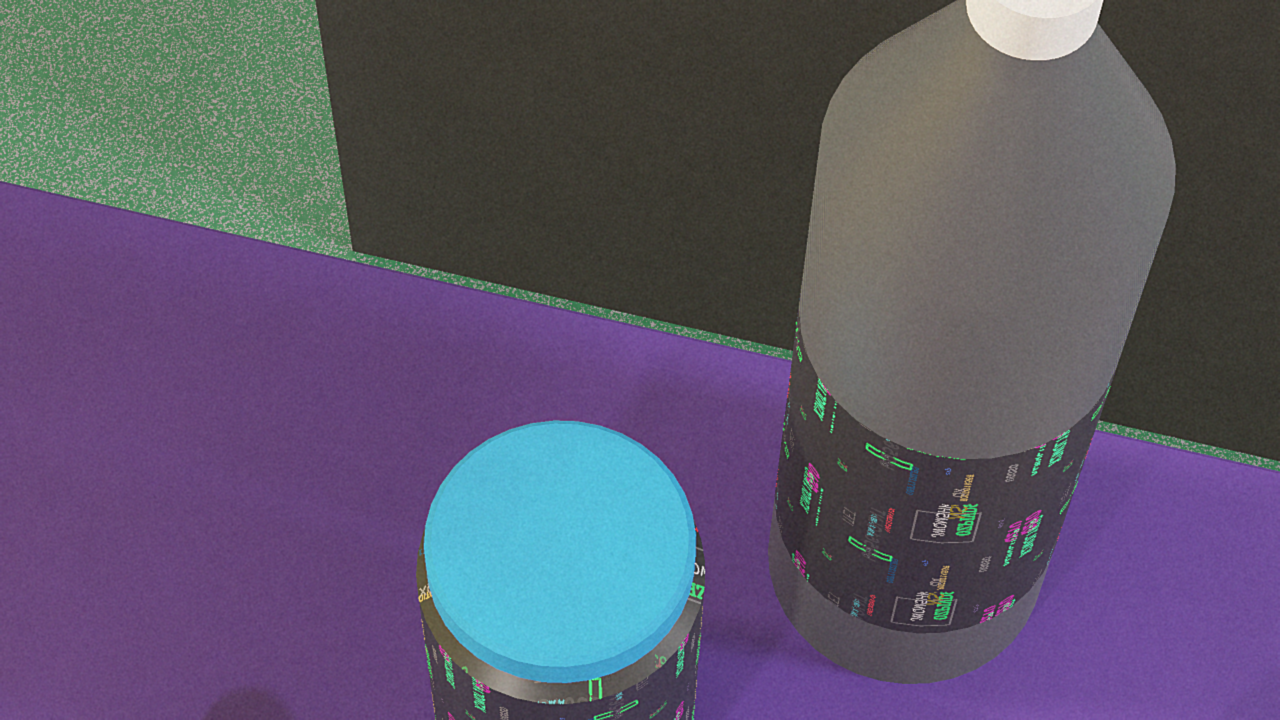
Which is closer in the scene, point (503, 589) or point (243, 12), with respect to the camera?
point (503, 589)

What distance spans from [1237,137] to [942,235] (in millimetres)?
724

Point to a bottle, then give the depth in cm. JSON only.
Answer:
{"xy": [959, 328], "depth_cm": 66.5}

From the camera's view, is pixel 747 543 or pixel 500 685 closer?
pixel 500 685

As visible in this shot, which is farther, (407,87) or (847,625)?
(407,87)

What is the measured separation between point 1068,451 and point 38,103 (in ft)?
3.574

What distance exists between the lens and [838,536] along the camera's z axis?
790 mm

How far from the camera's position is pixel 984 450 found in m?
0.719

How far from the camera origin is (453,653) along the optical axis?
73.8 centimetres

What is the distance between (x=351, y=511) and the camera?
0.885 meters

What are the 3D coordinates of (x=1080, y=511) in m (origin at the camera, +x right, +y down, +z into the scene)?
(0.143, 0.049, 0.889)

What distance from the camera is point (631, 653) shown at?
0.725m

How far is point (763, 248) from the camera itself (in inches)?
60.29

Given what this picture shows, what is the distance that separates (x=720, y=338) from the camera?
162.5 cm

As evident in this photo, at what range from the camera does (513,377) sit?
0.910 meters

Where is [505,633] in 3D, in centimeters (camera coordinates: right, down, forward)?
(-3.5, 7.2, 72.1)

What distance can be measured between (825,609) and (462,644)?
146 millimetres

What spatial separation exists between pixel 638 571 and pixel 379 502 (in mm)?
178
